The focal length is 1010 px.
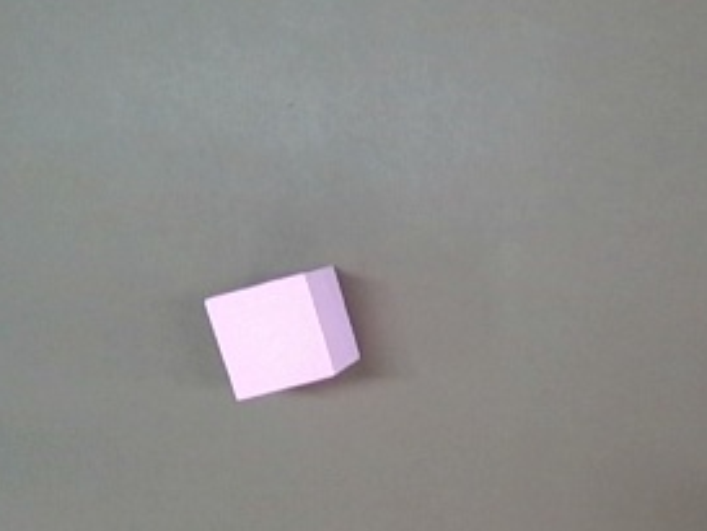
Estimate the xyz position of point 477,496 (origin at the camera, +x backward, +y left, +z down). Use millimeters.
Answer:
(-617, -77, 144)

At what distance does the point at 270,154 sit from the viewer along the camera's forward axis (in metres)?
0.64

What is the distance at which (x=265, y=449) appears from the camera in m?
0.65

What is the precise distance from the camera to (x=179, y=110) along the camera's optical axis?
0.65m

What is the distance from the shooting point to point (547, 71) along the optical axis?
590mm

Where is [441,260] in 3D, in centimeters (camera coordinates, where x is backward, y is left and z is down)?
(-61.3, -5.4, -0.3)

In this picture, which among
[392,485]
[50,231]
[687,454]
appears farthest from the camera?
[50,231]

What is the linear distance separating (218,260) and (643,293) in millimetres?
261

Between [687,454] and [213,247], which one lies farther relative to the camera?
[213,247]

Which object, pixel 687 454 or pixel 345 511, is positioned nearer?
pixel 687 454

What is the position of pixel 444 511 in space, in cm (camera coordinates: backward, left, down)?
(-62.4, -5.7, 15.5)

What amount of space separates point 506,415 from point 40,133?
335 mm

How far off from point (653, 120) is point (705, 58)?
0.04 metres

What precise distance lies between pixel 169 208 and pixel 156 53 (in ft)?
0.30

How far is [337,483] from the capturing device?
64.0 centimetres

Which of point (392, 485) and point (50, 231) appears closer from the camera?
point (392, 485)

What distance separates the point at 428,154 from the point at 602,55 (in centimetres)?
11.6

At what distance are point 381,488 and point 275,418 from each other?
80 millimetres

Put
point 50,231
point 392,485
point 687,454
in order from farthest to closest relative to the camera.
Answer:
point 50,231, point 392,485, point 687,454

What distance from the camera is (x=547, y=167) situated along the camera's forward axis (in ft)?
1.95

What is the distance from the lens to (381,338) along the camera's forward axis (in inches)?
24.66

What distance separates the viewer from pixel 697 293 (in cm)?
57.4

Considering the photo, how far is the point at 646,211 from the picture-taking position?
1.903 ft
